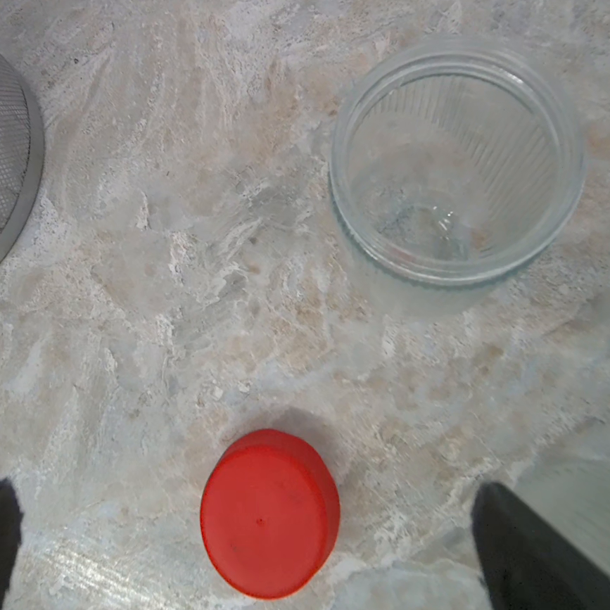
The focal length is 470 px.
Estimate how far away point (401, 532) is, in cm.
24.5
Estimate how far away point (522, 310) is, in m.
0.256
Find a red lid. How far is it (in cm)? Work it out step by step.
Position in the image: (269, 499)
Edge pixels: (208, 480), (331, 549)
Apparent span = sqrt((331 - 208)**2 + (549 - 480)**2) = 141 px
Actual span ~ 6.7 cm
Depth = focal length * actual span / apparent span = 470 * 6.7 / 141 = 22.3 cm
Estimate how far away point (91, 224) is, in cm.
33.3
